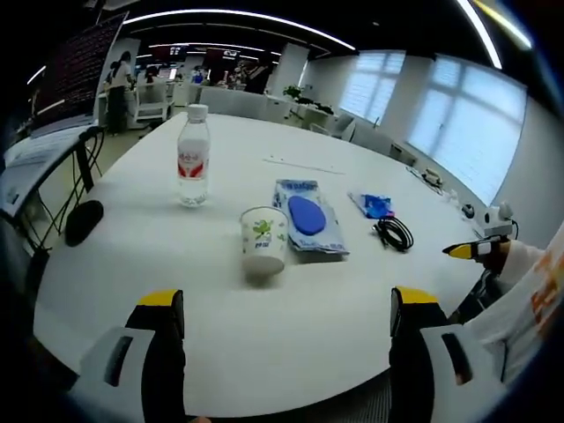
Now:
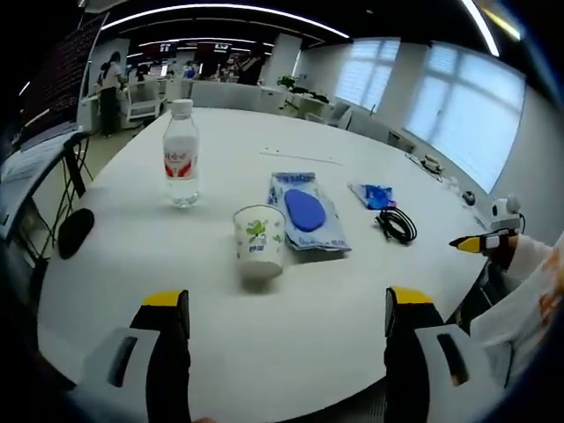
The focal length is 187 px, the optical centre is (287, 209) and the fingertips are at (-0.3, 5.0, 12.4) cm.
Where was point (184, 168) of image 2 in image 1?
[197, 169]
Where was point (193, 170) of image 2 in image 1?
[204, 172]
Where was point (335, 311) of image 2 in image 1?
[333, 309]
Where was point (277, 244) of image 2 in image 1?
[280, 242]
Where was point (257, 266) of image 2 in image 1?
[262, 261]
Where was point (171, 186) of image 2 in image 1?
[181, 185]
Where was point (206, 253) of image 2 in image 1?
[212, 249]
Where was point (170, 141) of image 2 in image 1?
[184, 143]
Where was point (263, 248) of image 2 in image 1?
[268, 245]
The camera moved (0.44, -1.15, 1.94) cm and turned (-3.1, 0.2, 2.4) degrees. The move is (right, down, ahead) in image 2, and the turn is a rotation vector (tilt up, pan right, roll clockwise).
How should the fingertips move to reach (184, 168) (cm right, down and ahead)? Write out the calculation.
Same point in image 1: (197, 169)
Lens distortion: too large to triangulate
Depth: about 24.0 cm
Right of the camera: about -15.1 cm
Down from the camera: about -6.1 cm
From the fingertips = (right, down, depth) - fingertips = (-15.1, -6.1, 24.0) - (-0.3, 5.0, 12.4) = (-14.8, -11.1, 11.6) cm
Between the fingers? no
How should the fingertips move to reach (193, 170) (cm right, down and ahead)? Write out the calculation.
Same point in image 1: (204, 172)
Lens distortion: too large to triangulate
Depth: about 25.5 cm
Right of the camera: about -14.3 cm
Down from the camera: about -6.0 cm
From the fingertips = (right, down, depth) - fingertips = (-14.3, -6.0, 25.5) - (-0.3, 5.0, 12.4) = (-14.0, -11.0, 13.1) cm
Between the fingers? no
